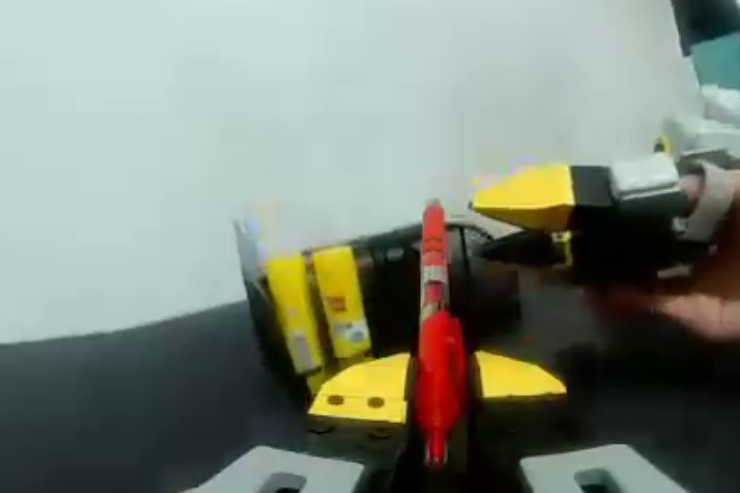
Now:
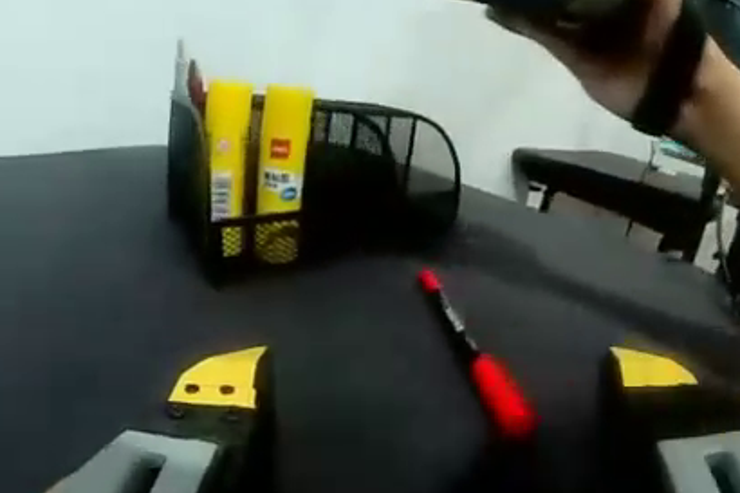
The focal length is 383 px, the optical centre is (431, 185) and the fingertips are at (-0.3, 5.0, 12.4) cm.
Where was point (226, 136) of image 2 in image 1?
[291, 304]
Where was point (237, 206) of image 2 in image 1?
[317, 355]
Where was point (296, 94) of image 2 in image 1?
[339, 257]
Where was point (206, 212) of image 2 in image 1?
[292, 366]
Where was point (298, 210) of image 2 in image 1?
[369, 348]
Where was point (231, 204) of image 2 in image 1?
[311, 355]
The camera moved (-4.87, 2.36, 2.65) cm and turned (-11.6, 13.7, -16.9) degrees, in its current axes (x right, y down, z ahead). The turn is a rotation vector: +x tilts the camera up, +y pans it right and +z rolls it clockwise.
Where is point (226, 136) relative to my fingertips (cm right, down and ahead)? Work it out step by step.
In image 1: (291, 304)
Lens distortion: too large to triangulate
Depth by eye ≈ 20.2 cm
Right of the camera ≈ -12.1 cm
Down from the camera ≈ -2.9 cm
From the fingertips = (right, down, depth) − fingertips = (-12.1, -2.9, 20.2) − (-0.3, 5.0, 12.4) = (-11.8, -7.9, 7.8) cm
Would closing now pinch that exact spot? no
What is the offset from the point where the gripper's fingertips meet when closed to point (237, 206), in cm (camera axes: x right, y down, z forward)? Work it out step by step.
In image 1: (317, 355)
Lens distortion: significant, but it mostly cancels in the depth
Without the rotation = (317, 355) rotated by (11.6, -13.7, 16.9) degrees = (181, 228)
Disparity in x = 181 − 237 = -56 px
Pixels from centre = 181 − 431 = -250 px
Depth = (focal length × move right − pixels from centre × move ahead) / disparity = (383 × (-4.87) − (-250) × 2.65) / (-56) = (-1865.21 − (-662.5)) / (-56) = -1202.71 / (-56) = 21.5 cm
Right of the camera ≈ -11.9 cm
Down from the camera ≈ 1.3 cm
From the fingertips = (right, down, depth) − fingertips = (-11.9, 1.3, 21.5) − (-0.3, 5.0, 12.4) = (-11.6, -3.7, 9.1) cm
Would closing now pinch that exact spot? no
